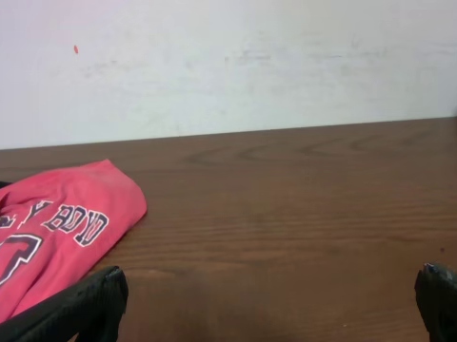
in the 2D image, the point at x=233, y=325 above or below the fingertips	below
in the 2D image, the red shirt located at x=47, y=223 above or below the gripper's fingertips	above
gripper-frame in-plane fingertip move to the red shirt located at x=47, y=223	26.0 centimeters to the left and 13.7 centimeters down
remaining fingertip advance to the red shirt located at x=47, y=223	21.9 centimeters
